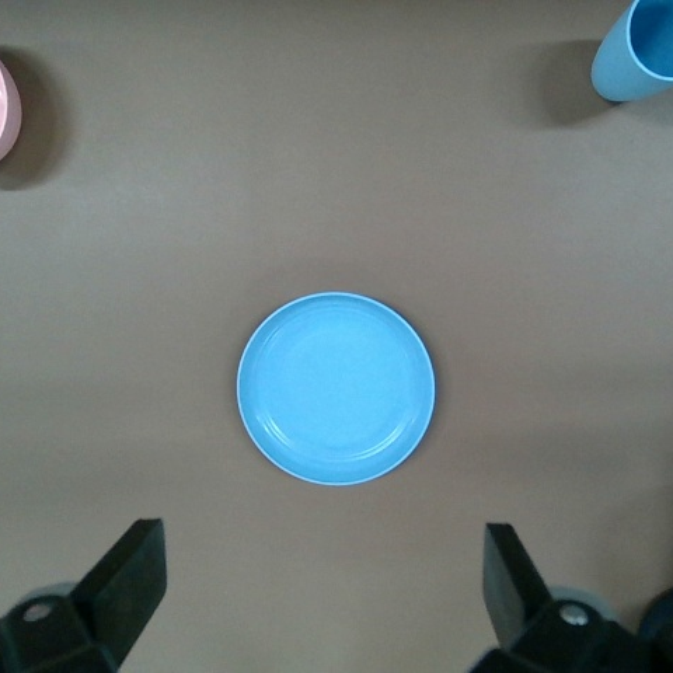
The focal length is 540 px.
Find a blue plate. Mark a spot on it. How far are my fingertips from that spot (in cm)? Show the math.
Where the fingertips would meet: at (329, 536), depth ~ 16.4 cm
Blue plate: at (335, 375), depth ~ 56.4 cm
Forward = object depth - fingertip depth = 56.4 - 16.4 = 40.0 cm
Right of the fingertips ~ -2.0 cm
Down from the fingertips ~ -2.2 cm
Total distance = sqrt(forward**2 + right**2 + down**2) = sqrt(40.0**2 + (-2.0)**2 + (-2.2)**2) = 40.1 cm
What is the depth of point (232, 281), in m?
0.557
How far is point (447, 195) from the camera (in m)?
0.539
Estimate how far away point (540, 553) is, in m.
0.596
